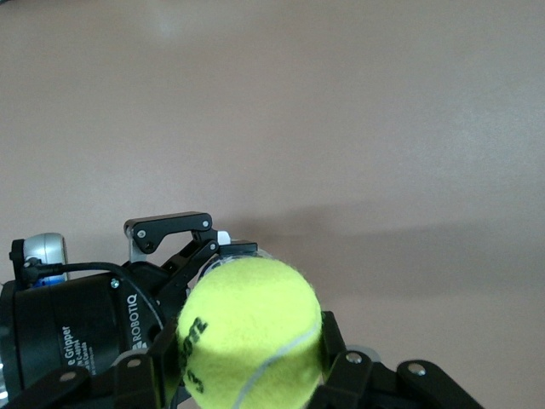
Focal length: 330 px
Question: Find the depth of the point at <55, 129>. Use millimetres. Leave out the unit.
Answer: 459

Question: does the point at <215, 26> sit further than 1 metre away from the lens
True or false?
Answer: false

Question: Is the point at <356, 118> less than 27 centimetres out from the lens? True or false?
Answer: false

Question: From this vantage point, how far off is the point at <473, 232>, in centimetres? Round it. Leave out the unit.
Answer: 36

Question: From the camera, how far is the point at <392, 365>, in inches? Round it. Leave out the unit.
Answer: 15

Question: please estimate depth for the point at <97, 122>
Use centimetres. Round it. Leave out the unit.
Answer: 45

